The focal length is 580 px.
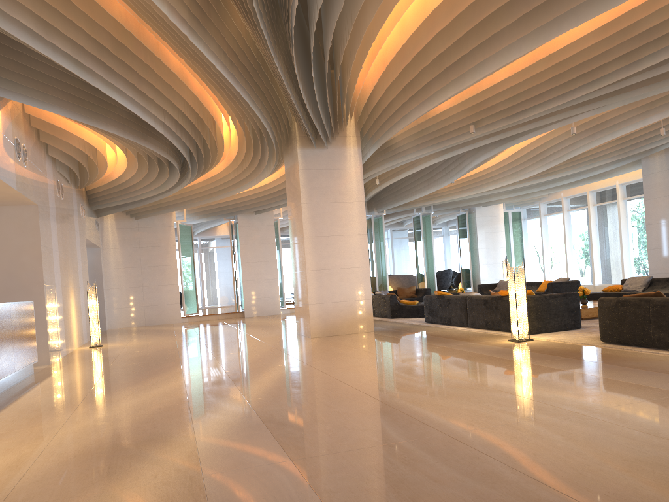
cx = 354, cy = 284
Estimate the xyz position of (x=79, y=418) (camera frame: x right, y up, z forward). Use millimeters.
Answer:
(-2379, -1154, 5009)

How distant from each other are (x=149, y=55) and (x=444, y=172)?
975 centimetres

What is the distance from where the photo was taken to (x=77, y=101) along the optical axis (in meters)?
7.88

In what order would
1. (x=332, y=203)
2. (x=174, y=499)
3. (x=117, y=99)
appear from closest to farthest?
(x=174, y=499) < (x=117, y=99) < (x=332, y=203)

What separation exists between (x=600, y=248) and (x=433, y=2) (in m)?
15.8

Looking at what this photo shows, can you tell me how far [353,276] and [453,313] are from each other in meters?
2.00

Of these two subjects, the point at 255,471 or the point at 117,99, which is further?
the point at 117,99

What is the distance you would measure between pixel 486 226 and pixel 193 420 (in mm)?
19622

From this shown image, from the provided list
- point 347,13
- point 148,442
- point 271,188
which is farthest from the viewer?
point 271,188

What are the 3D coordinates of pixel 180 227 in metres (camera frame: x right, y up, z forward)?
(-5.92, 1.93, 19.73)

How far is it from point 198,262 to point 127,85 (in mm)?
19973

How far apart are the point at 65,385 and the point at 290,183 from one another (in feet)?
19.6

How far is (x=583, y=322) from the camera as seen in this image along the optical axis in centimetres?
985

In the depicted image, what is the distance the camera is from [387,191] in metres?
19.5

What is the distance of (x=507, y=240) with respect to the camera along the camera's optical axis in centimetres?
2365

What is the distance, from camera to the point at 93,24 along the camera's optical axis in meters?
6.09

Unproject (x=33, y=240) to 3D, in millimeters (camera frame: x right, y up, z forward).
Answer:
(-5193, 716, 9376)

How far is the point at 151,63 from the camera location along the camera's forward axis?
721 centimetres

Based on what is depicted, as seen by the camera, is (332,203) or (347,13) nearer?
(347,13)

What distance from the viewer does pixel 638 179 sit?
18030 mm

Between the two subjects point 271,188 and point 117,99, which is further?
point 271,188

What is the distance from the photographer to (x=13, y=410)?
557 cm

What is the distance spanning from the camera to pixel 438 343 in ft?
27.9
